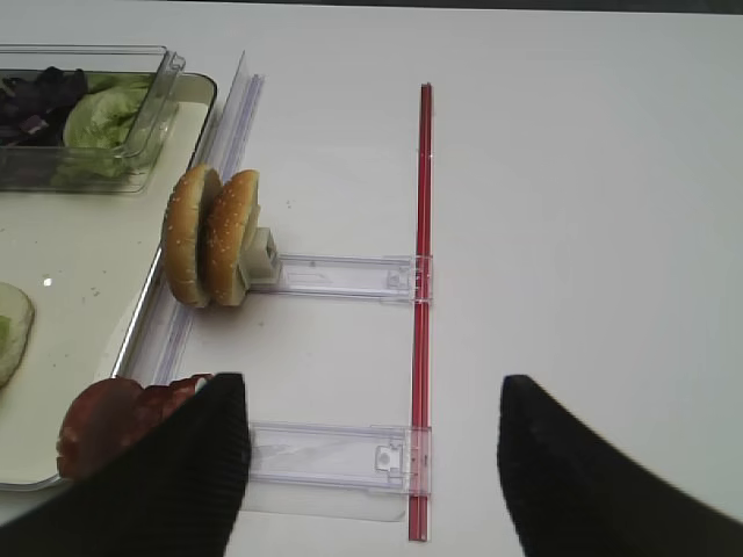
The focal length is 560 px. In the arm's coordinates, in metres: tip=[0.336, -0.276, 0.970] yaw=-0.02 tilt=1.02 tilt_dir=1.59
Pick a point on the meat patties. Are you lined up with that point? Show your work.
Meat patties: pixel (109, 422)
Spot straight below the gripper: below the image
Gap right in the image ≈ -0.140 m
Gap up in the image ≈ 0.059 m
Image right, in the arm's axes = (cos(yaw), sin(yaw)) = (cos(-0.02), sin(-0.02)) = (1.000, -0.020)
Image up, in the arm's axes = (-sin(yaw), cos(yaw)) = (0.020, 1.000)
Move = gap right × image right + gap up × image up = -0.140 × (1.000, -0.020) + 0.059 × (0.020, 1.000) = (-0.139, 0.062) m
Target = tip + move = (0.336, -0.276) + (-0.139, 0.062) = (0.197, -0.214) m
Length of the move = √((-0.139)² + 0.062²) = 0.152 m
Lined up (within 0.02 m)? 0.152 ≥ 0.02, so no
